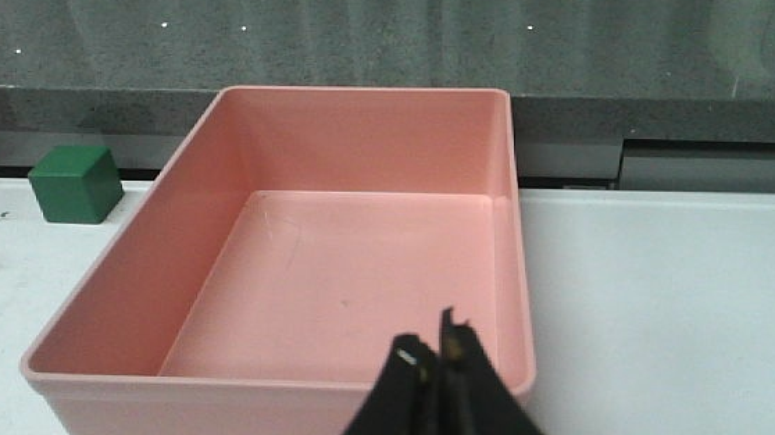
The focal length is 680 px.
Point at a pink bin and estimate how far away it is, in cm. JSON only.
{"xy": [314, 223], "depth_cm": 57.8}
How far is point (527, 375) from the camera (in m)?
0.308
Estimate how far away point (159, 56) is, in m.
0.657
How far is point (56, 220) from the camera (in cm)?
59.1
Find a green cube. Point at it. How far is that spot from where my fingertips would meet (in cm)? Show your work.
Where the fingertips would meet: at (440, 384), depth: about 11.7 cm
Green cube: at (74, 181), depth: about 56.6 cm
Ahead = object depth - fingertip depth = 56.6 - 11.7 = 44.9 cm
Right of the fingertips: about -28.9 cm
Down from the fingertips: about -4.4 cm
Distance = sqrt(ahead^2 + right^2 + down^2) = sqrt(44.9^2 + (-28.9)^2 + (-4.4)^2) = 53.6 cm
